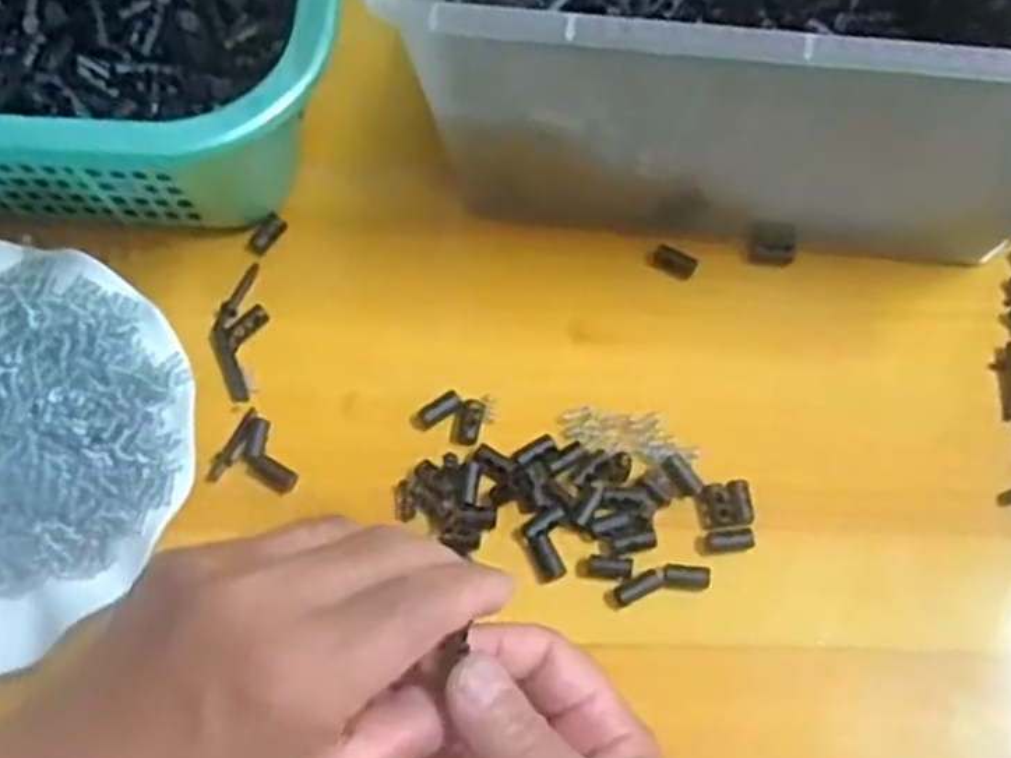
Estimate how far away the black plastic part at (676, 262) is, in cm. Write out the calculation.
Edge pixels: (650, 251), (695, 272)
Physical size: about 2.2 cm
Size in pixels = sqrt((695 - 650)^2 + (272 - 251)^2) = 50 px
Focal length: about 1030 px
Depth = focal length * physical size / size in pixels = 1030 * 2.2 / 50 = 45.3 cm
